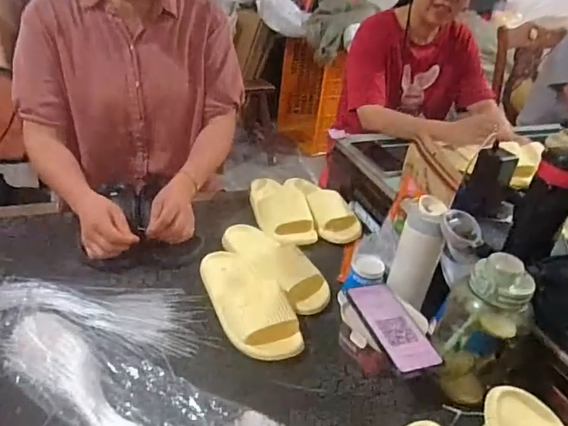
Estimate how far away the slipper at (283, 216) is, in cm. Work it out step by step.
Edge pixels: (251, 182), (316, 241)
Actual size across the line of sight ≈ 18.8 cm
Size in the image = √((316 − 251)² + (241 − 182)²) = 88 px
Focal length ≈ 470 px
Depth = focal length × actual size ÷ size in the image = 470 × 18.8 ÷ 88 = 100.4 cm
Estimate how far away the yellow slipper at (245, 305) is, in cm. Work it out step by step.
Edge pixels: (218, 251), (280, 360)
Actual size across the line of sight ≈ 20.4 cm
Size in the image = √((280 − 218)² + (360 − 251)²) = 125 px
Depth = focal length × actual size ÷ size in the image = 470 × 20.4 ÷ 125 = 76.7 cm
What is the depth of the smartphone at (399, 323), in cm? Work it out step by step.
Edge pixels: (362, 286), (422, 369)
Actual size across the line of sight ≈ 14.6 cm
Size in the image = √((422 − 362)² + (369 − 286)²) = 102 px
Depth = focal length × actual size ÷ size in the image = 470 × 14.6 ÷ 102 = 67.3 cm
